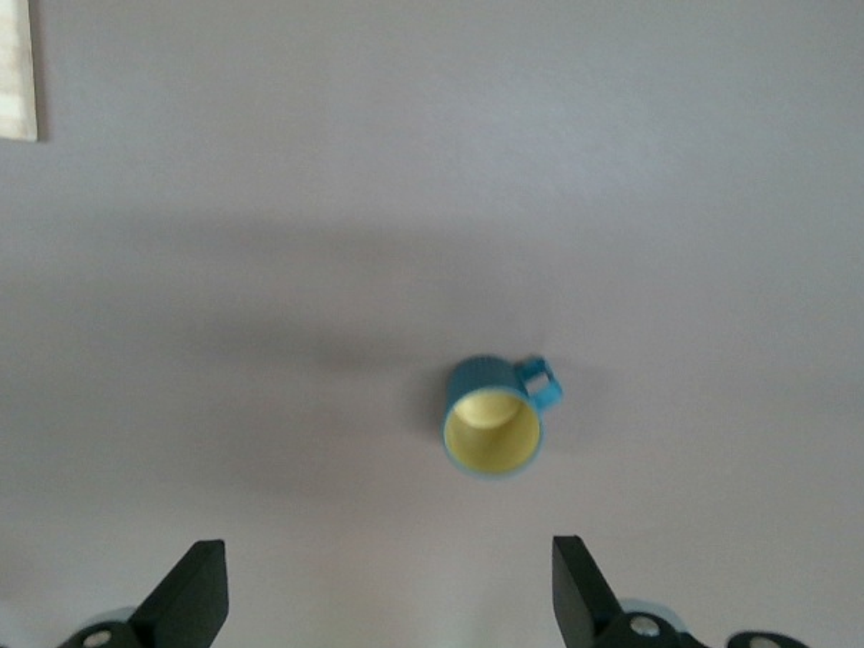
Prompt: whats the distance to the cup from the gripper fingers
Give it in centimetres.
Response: ~38.2 cm

